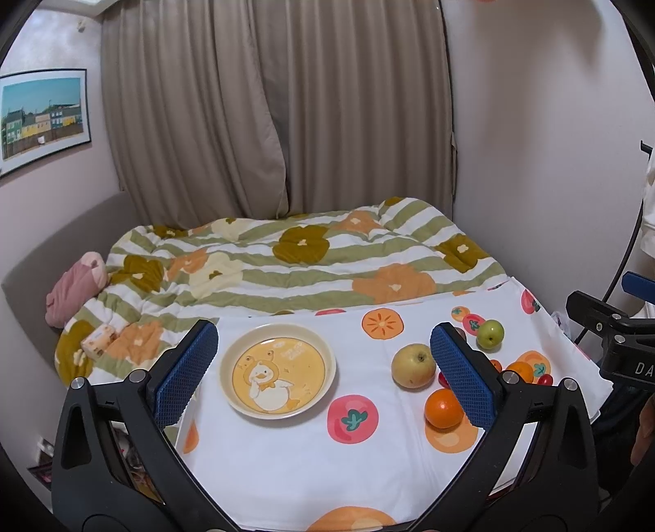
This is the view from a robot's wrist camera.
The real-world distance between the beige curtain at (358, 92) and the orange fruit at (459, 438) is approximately 1431 mm.
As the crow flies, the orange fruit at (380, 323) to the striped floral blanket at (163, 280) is 968 mm.
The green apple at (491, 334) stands 49 mm high.
